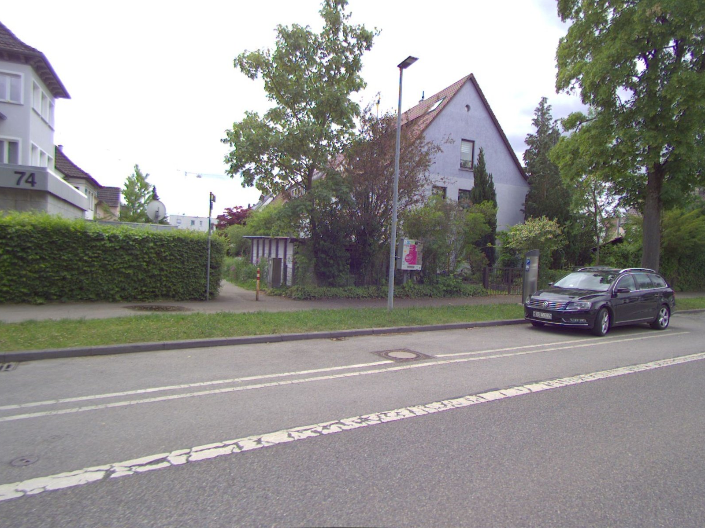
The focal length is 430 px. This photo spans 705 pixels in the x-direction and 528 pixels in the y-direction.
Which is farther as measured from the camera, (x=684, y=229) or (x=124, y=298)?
(x=684, y=229)

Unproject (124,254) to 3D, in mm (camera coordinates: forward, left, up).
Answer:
(10614, 5638, 240)

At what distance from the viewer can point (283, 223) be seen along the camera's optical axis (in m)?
15.0

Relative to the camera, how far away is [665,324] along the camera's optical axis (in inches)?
450

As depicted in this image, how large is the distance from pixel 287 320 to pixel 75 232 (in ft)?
18.4

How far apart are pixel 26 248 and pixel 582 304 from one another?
41.0ft

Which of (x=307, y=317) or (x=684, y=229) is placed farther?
(x=684, y=229)

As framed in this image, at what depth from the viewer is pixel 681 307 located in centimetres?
1663

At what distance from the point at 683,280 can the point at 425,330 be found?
975 inches

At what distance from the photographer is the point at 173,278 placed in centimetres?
1138

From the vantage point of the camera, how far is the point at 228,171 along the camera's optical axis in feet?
47.4

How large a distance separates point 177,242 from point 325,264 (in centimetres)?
465

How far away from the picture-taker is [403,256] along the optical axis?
1526 centimetres

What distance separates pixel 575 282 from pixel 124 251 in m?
11.9

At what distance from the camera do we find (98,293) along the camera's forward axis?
34.7ft

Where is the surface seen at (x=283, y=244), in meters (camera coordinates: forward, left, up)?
(17.31, 2.76, 0.74)

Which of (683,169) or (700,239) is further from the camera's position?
(700,239)

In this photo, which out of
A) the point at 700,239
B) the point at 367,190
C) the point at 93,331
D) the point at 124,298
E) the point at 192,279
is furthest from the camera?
the point at 700,239

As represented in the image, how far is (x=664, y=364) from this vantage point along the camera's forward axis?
6.79 metres

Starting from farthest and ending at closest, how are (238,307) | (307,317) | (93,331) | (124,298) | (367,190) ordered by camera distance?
(367,190) > (124,298) > (238,307) > (307,317) > (93,331)

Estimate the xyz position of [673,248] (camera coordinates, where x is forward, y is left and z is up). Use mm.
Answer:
(25652, -18604, 848)

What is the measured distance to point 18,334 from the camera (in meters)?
6.42

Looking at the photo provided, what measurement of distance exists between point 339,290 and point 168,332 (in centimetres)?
731
